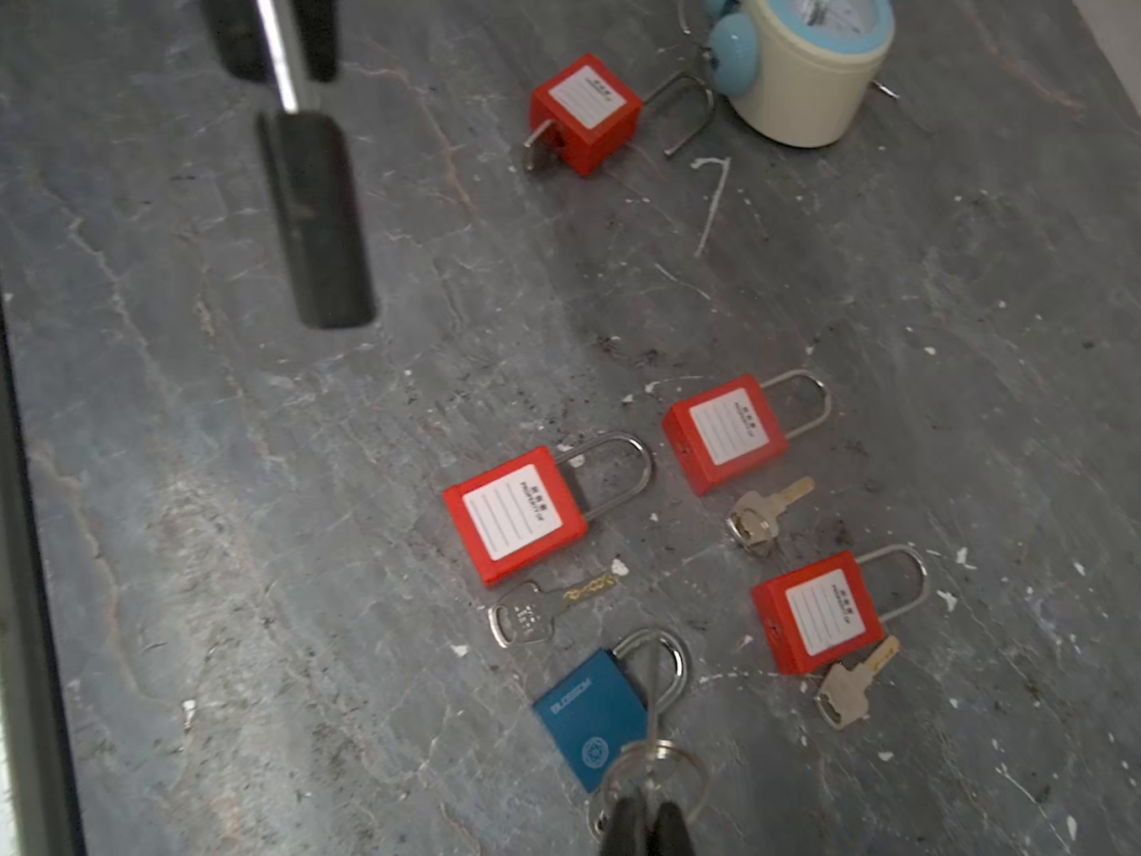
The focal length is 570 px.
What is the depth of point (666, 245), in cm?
30.0
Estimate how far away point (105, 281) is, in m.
0.23
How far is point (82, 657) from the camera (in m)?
0.20
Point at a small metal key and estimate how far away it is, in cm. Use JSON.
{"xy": [842, 694], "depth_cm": 25.6}
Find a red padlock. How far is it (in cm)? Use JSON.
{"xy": [819, 617], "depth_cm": 24.4}
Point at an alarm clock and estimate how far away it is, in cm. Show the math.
Position in the image: (796, 53)
Opposite edges: (711, 73), (875, 73)
Apparent span = 875 - 711 = 164 px
Physical span ≈ 8.7 cm
Depth = focal length · physical span / apparent span = 570 · 8.7 / 164 = 30.2 cm
